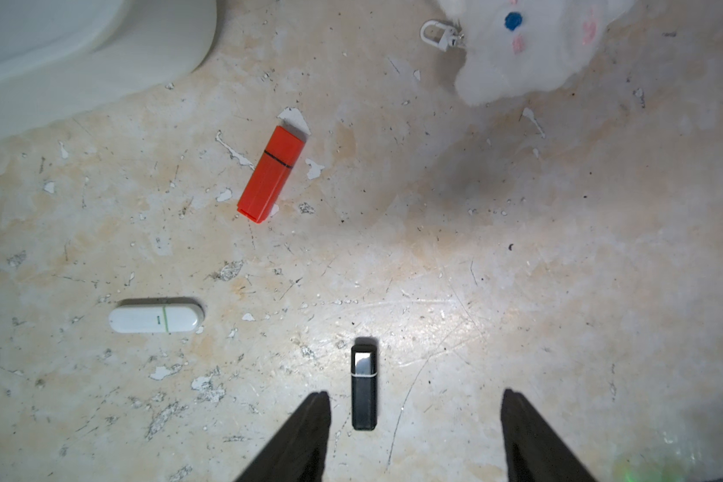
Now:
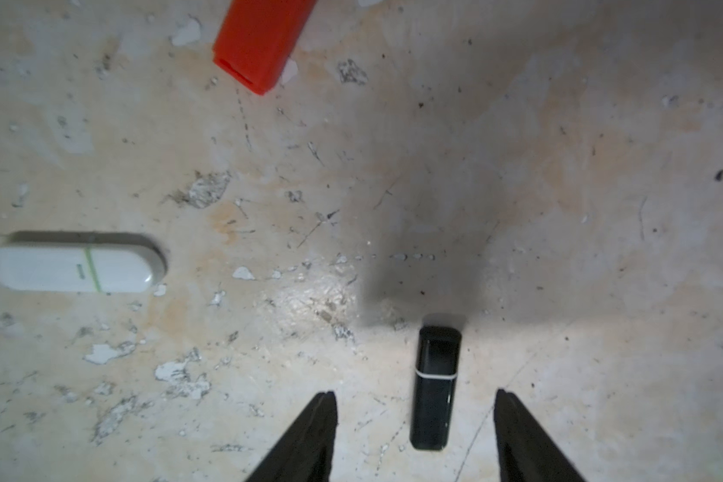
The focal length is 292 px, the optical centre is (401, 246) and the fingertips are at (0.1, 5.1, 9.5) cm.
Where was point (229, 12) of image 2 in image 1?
[247, 186]
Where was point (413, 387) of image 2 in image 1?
[351, 386]
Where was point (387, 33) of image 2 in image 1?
[323, 189]
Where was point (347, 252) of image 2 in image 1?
[307, 301]
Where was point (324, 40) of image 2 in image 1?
[292, 194]
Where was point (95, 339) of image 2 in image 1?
[157, 363]
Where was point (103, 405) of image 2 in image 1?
[156, 409]
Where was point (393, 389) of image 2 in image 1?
[340, 389]
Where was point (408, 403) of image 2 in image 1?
[350, 398]
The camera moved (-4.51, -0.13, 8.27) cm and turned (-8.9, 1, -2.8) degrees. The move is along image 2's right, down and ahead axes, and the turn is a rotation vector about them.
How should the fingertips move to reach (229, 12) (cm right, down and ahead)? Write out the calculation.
In image 1: (247, 186)
Lens distortion: small
Corrected for the turn = (247, 186) rotated by (8.9, -1, 2.8) degrees = (237, 128)
Parallax in y = 128 - 12 = 116 px
Pixels from centre = 128 - 246 = -118 px
Depth = (focal length * move down - pixels from centre * move ahead) / parallax = (292 * (-0.13) - (-118) * 8.27) / 116 = (-37.96 - (-975.86)) / 116 = 937.9 / 116 = 8.1 cm
Right of the camera ~ -4.8 cm
Down from the camera ~ -6.1 cm
Offset = (right, down, depth) - fingertips = (-4.8, -6.1, 8.1) - (0.1, 5.1, 9.5) = (-4.9, -11.2, -1.4) cm
Is that point where the fingertips would close? no
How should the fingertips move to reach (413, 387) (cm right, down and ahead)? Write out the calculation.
In image 1: (351, 386)
Lens distortion: small
Corrected for the turn = (351, 386) rotated by (8.9, -1, 2.8) degrees = (343, 332)
Parallax in x = 343 - 413 = -70 px
Pixels from centre = 343 - 401 = -58 px
Depth = (focal length * move right - pixels from centre * move ahead) / parallax = (292 * (-4.51) - (-58) * 8.27) / (-70) = (-1316.92 - (-479.66)) / (-70) = -837.26 / (-70) = 12.0 cm
Right of the camera ~ 0.5 cm
Down from the camera ~ 5.4 cm
Offset = (right, down, depth) - fingertips = (0.5, 5.4, 12.0) - (0.1, 5.1, 9.5) = (0.4, 0.3, 2.5) cm
Is that point where the fingertips would close? no
